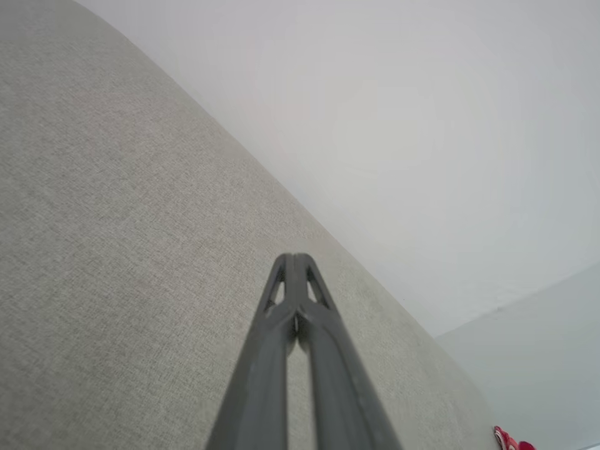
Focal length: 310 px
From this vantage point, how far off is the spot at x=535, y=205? It's 24.3 in away.
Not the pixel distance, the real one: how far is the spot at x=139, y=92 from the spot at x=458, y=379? Roughly 24.9 in in a straight line.
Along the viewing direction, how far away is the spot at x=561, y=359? I'd estimate 35.3 in.
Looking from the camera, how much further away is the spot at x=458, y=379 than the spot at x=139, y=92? Around 8.1 in deeper.
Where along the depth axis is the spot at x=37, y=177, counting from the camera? Looks like 7.3 in.
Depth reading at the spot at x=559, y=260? 27.3 in or so.
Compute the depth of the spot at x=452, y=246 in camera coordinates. The spot at x=452, y=246 sits about 27.3 in away.
